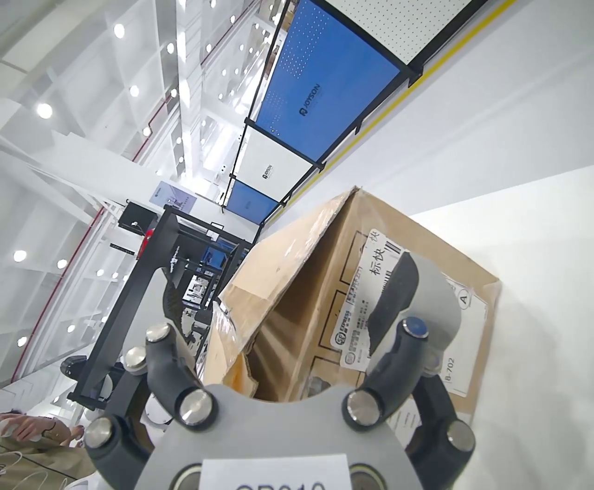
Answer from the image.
How far is the surface at (488, 34) from me, looking through this camera?
Answer:
About 1.12m.
Does the surface at (354, 86) lie beyond 1m of the camera? Yes or no?
Answer:
yes
Say the depth of the surface at (405, 120).
Answer:
Close to 1.62m.
Checking: how far is the surface at (317, 49) from my camera right now?
Answer:
Depth: 1.78m.
